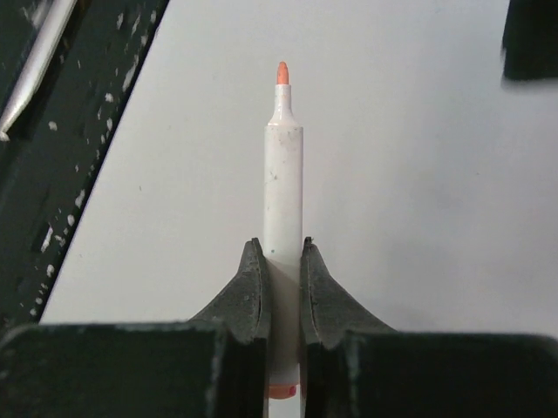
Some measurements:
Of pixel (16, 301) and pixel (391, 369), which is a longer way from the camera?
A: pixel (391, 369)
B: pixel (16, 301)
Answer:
B
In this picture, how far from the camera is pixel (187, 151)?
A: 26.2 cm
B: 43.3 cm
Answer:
A
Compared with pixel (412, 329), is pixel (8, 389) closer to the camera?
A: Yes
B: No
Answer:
A
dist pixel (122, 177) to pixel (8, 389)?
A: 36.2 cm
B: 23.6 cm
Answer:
B
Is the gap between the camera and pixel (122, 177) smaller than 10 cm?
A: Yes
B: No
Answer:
B
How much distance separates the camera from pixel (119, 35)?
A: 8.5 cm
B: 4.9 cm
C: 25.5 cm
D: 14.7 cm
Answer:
C
